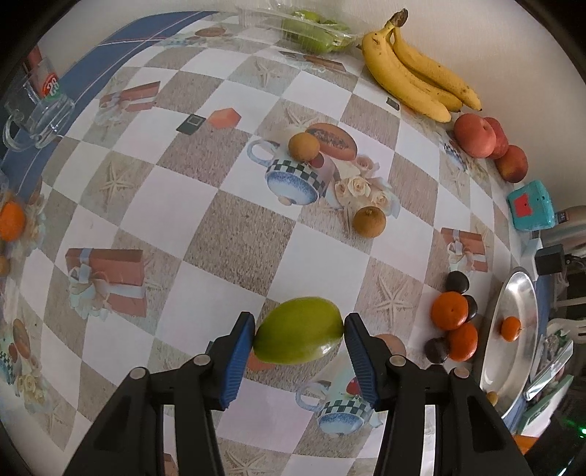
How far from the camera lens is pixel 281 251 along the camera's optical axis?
0.167 m

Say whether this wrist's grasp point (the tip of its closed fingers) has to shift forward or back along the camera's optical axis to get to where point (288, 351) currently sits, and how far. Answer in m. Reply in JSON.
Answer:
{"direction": "back", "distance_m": 0.024}

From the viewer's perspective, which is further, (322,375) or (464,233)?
(464,233)

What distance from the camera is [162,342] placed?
0.443ft

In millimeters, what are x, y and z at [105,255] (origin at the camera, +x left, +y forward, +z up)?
(155, 133, 2)

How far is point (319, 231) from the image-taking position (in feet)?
0.577

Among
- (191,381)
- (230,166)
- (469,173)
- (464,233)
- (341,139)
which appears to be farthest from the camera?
(469,173)

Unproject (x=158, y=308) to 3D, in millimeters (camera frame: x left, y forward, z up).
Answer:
(101, 139, -37)

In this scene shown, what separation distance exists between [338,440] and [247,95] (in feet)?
1.122

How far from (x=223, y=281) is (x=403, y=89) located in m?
0.316

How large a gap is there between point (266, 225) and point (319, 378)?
0.125 metres

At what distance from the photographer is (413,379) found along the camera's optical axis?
0.204 ft

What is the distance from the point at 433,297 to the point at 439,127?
0.255 metres

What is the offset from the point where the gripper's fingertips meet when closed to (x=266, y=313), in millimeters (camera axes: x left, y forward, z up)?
(21, 26, -5)

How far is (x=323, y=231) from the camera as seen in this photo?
0.177 metres

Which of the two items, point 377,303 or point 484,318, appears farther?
point 484,318

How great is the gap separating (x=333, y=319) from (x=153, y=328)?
0.128 metres

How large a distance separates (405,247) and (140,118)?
0.296m

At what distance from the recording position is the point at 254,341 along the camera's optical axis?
115 millimetres

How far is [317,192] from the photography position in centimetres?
18.2

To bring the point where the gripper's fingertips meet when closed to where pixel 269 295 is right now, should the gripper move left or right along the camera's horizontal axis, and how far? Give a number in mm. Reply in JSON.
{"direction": "left", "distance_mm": 19}

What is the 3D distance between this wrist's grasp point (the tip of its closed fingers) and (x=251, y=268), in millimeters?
51

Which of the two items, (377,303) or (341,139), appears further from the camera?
(341,139)

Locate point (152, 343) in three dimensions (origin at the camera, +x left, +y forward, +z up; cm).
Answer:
(10.7, 13.3, -6.4)

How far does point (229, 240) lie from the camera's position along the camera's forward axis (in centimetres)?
15.9

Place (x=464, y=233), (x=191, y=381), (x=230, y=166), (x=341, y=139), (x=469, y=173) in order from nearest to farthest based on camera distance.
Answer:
(x=191, y=381)
(x=230, y=166)
(x=341, y=139)
(x=464, y=233)
(x=469, y=173)

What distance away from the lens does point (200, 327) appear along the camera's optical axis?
0.144 metres
